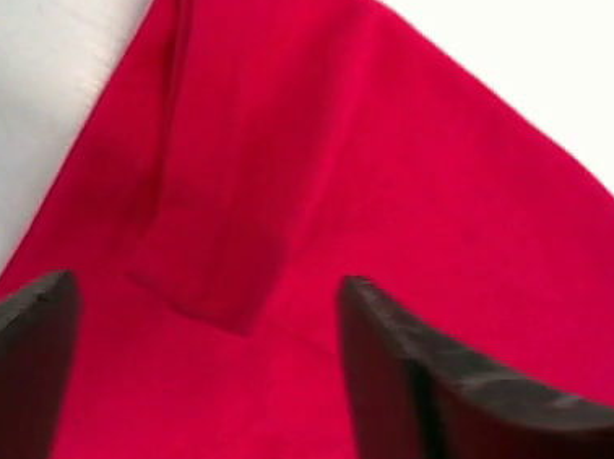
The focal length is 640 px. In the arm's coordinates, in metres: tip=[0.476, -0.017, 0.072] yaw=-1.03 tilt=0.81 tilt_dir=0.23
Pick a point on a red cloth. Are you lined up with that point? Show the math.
Red cloth: at (278, 145)
Where the gripper would land if lowered vertically: (166, 255)
Error right in the image ≈ 0.036 m
Error up in the image ≈ 0.032 m
Image right, in the arm's axes = (cos(yaw), sin(yaw)) = (cos(-1.03), sin(-1.03)) = (0.515, -0.857)
Image up, in the arm's axes = (-sin(yaw), cos(yaw)) = (0.857, 0.515)
Move = error right · image right + error up · image up = 0.036 · (0.515, -0.857) + 0.032 · (0.857, 0.515) = (0.046, -0.014) m
Target = tip + move = (0.476, -0.017) + (0.046, -0.014) = (0.522, -0.031) m
Distance to move = √(0.046² + (-0.014)²) = 0.048 m
Lined up (within 0.02 m)? 0.048 ≥ 0.02, so no
